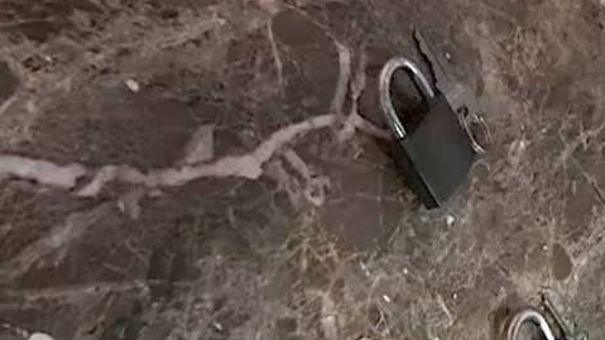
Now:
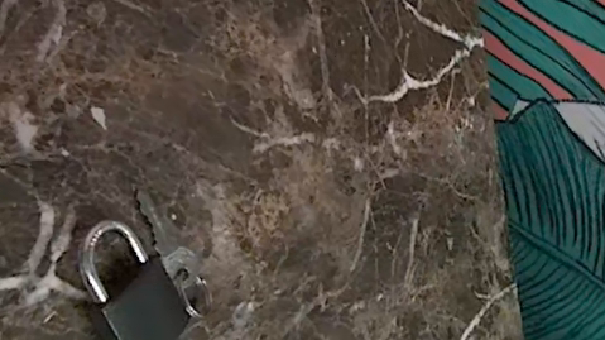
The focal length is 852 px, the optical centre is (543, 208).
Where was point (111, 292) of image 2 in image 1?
[408, 128]
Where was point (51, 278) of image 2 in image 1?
[354, 116]
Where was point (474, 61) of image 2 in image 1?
out of view
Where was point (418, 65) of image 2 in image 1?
out of view
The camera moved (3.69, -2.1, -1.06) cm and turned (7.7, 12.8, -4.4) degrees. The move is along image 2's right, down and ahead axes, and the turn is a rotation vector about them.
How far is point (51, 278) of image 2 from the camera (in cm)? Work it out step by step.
In image 1: (354, 116)
Lens distortion: small, but non-square pixels can throw off triangulation
Depth ≈ 28.9 cm
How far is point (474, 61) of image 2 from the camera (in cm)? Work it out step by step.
In image 1: out of view, so can't triangulate
Depth ≈ 62.4 cm
